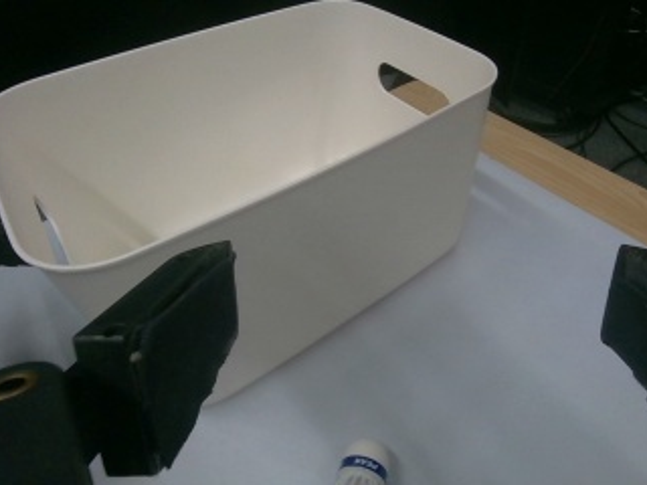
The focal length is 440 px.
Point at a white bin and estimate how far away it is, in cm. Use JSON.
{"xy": [231, 136], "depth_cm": 36.0}
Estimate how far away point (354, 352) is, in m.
0.295
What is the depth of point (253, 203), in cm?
17.9
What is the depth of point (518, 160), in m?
0.469
